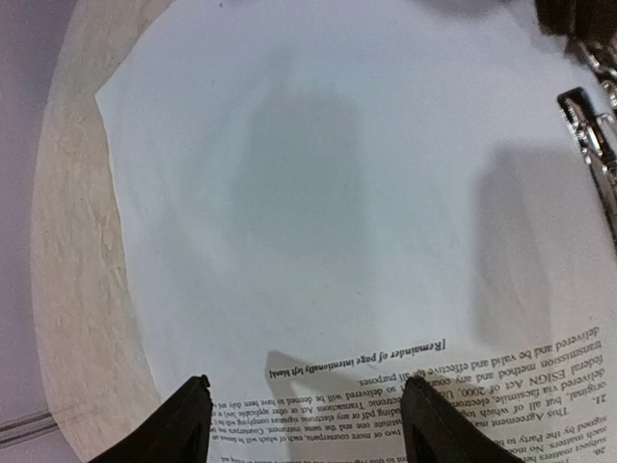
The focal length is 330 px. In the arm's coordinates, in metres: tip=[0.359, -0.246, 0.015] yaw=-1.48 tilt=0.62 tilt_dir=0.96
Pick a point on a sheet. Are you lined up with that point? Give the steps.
Sheet: pixel (359, 206)
Where the gripper would land if it went straight down: (332, 372)
Gap right in the picture ≈ 0.008 m
Gap up in the picture ≈ 0.058 m
Picture right, in the arm's axes = (cos(yaw), sin(yaw)) = (cos(-1.48), sin(-1.48)) = (0.091, -0.996)
Picture up, in the arm's axes = (-sin(yaw), cos(yaw)) = (0.996, 0.091)
Move = gap right × picture right + gap up × picture up = 0.008 × (0.091, -0.996) + 0.058 × (0.996, 0.091) = (0.058, -0.003) m
Target = tip + move = (0.359, -0.246) + (0.058, -0.003) = (0.417, -0.249) m
Distance to move = √(0.058² + (-0.003)²) = 0.058 m
Lined up (within 0.02 m)? 0.058 ≥ 0.02, so no
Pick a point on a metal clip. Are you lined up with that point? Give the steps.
Metal clip: pixel (575, 103)
Where the gripper would land if it went straight down: (332, 372)
Gap right in the picture ≈ 0.077 m
Gap up in the picture ≈ 0.088 m
Picture right, in the arm's axes = (cos(yaw), sin(yaw)) = (cos(-1.48), sin(-1.48)) = (0.091, -0.996)
Picture up, in the arm's axes = (-sin(yaw), cos(yaw)) = (0.996, 0.091)
Move = gap right × picture right + gap up × picture up = 0.077 × (0.091, -0.996) + 0.088 × (0.996, 0.091) = (0.095, -0.069) m
Target = tip + move = (0.359, -0.246) + (0.095, -0.069) = (0.454, -0.315) m
Distance to move = √(0.095² + (-0.069)²) = 0.117 m
Lined up (within 0.02 m)? 0.117 ≥ 0.02, so no
